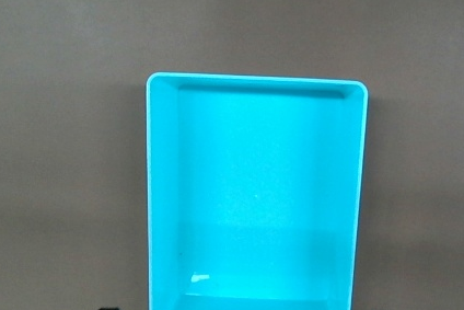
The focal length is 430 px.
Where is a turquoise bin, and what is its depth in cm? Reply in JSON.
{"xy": [256, 156], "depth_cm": 57.1}
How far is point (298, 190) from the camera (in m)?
0.578
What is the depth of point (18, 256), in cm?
60.0
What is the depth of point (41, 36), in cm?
55.0
